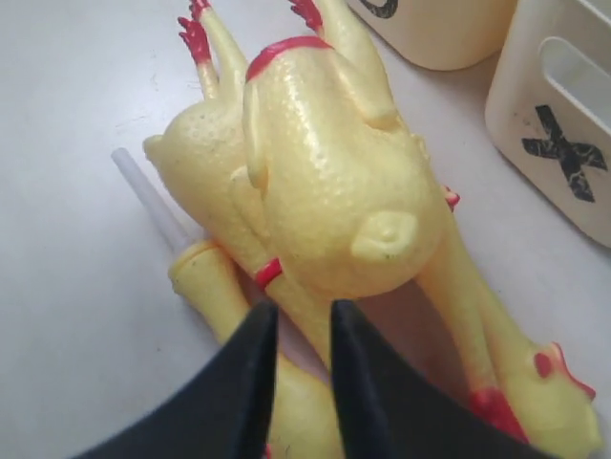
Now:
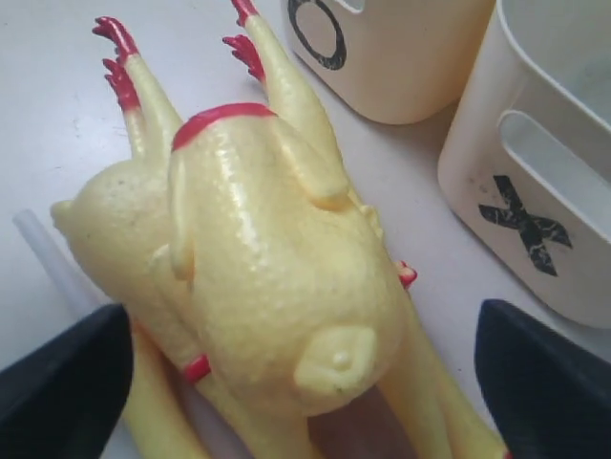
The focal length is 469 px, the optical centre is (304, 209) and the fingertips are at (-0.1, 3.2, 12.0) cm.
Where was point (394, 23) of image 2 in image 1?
out of view
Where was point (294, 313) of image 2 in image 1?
[350, 198]
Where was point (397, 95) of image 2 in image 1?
[446, 39]
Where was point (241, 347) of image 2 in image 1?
[308, 228]
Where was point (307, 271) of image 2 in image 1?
[361, 168]
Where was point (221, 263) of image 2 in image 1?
[291, 165]
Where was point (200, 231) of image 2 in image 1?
[272, 144]
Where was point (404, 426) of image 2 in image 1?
[443, 319]
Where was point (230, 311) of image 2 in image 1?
[299, 200]
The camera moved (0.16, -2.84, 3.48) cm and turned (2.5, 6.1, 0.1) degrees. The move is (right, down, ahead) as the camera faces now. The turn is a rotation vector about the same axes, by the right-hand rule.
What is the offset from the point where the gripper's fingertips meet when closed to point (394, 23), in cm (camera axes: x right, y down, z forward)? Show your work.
Same point in image 1: out of view, so can't triangulate
Estimated depth ≈ 25.9 cm
Right of the camera = (x - centre x) · depth / focal length = (394 - 304) · 25.9 / 469 = 5.0 cm
Down from the camera = (y - centre y) · depth / focal length = (23 - 209) · 25.9 / 469 = -10.3 cm
From the fingertips = (right, down, depth) - fingertips = (5.0, -10.3, 25.9) - (-0.1, 3.2, 12.0) = (5.1, -13.5, 13.9) cm
Would the fingertips close on that exact spot? no
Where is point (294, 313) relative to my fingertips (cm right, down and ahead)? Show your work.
Same point in image 1: (350, 198)
Lens distortion: small
Corrected for the turn = (350, 198) rotated by (-2.5, -6.1, -0.1) degrees = (300, 218)
Shift in y = 218 - 313 = -95 px
Pixels from centre = 218 - 209 = 9 px
Depth = (focal length · move down - pixels from centre · move ahead) / shift = (469 · (-2.84) - 9 · 3.48) / (-95) = (-1331.96 - 31.32) / (-95) = -1363.28 / (-95) = 14.4 cm
Right of the camera = (x - centre x) · depth / focal length = (294 - 304) · 14.4 / 469 = -0.3 cm
Down from the camera = (y - centre y) · depth / focal length = (313 - 209) · 14.4 / 469 = 3.2 cm
From the fingertips = (right, down, depth) - fingertips = (-0.3, 3.2, 14.4) - (-0.1, 3.2, 12.0) = (-0.2, 0.0, 2.4) cm
Would the fingertips close on that exact spot? no
